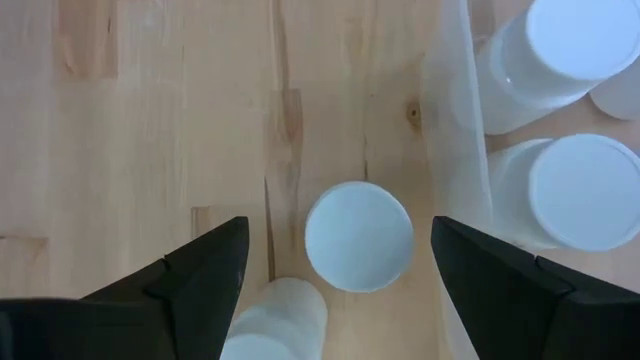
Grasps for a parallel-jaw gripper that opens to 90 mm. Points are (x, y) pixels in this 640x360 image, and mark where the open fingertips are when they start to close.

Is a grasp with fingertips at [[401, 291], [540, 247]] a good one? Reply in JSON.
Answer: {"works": false, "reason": "finger_hits_object"}

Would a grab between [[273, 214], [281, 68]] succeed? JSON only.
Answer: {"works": false, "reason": "misses"}

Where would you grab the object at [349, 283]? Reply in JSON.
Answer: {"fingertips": [[290, 252], [422, 207]]}

